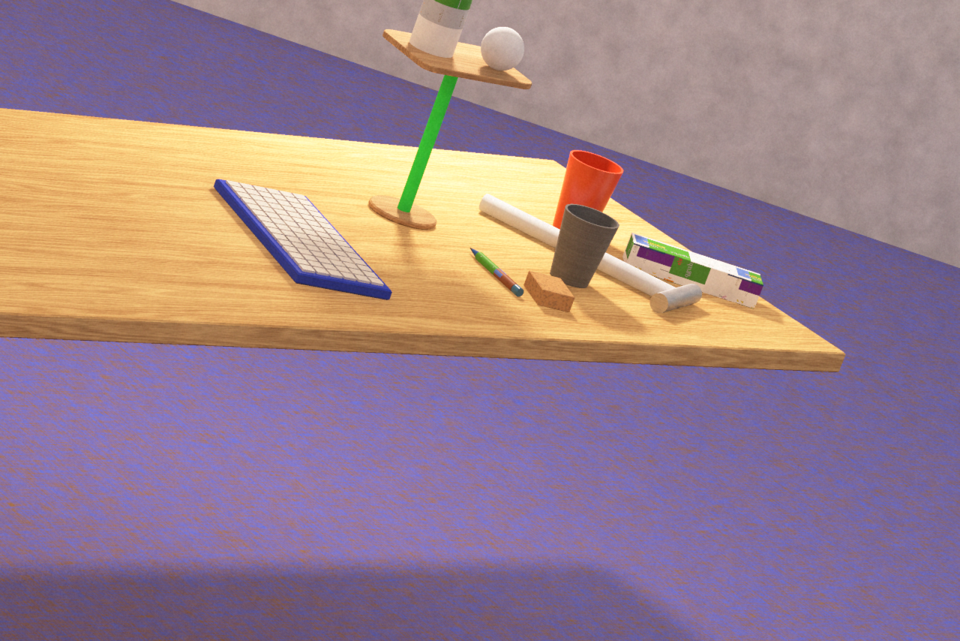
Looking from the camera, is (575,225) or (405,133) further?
(405,133)

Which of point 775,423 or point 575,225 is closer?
point 575,225

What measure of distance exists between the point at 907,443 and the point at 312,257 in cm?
255.5

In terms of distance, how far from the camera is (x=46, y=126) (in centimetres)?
478.3

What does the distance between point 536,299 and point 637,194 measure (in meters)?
3.148

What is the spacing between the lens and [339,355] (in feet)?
20.660

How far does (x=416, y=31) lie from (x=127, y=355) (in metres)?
1.263

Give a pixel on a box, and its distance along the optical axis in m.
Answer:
(694,270), 5.093 m

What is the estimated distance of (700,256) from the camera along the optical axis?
512.7 centimetres

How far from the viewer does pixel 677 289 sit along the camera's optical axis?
16.333ft

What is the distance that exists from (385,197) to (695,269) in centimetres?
44.2

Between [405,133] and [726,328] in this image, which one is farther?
[405,133]

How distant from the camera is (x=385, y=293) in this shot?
459.0 centimetres

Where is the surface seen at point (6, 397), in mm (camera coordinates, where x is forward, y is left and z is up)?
(5599, 706, -115)

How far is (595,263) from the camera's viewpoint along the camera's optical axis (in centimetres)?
491.5

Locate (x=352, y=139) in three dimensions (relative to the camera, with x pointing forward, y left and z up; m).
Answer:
(7.565, 0.256, 0.365)

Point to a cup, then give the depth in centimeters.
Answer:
(581, 244), 489.3 centimeters

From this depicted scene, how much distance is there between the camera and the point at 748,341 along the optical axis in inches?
195.43

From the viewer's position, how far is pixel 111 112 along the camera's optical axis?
23.481ft
